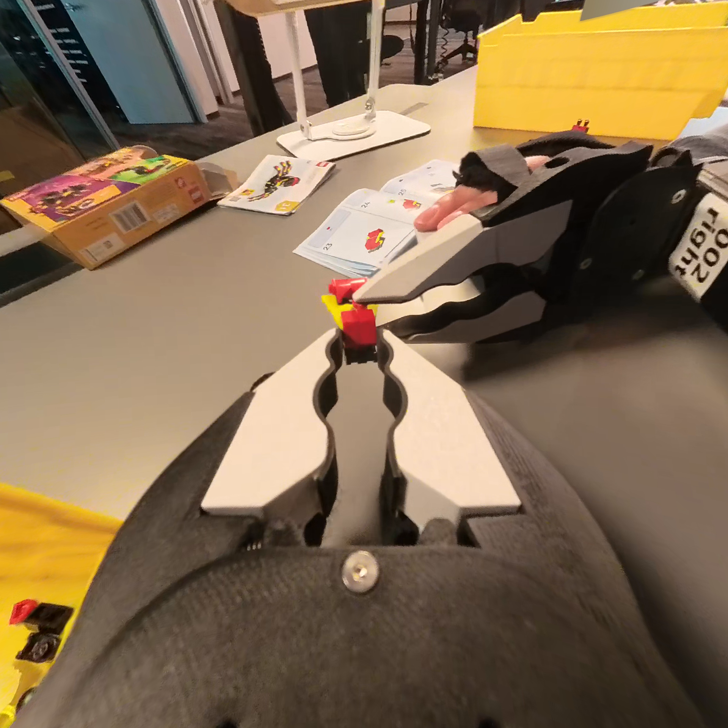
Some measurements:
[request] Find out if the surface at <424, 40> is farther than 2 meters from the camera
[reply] Yes.
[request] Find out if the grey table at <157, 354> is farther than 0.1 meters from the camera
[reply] Yes.
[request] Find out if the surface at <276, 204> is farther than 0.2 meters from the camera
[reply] Yes.
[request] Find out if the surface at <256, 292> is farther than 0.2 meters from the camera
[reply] Yes.
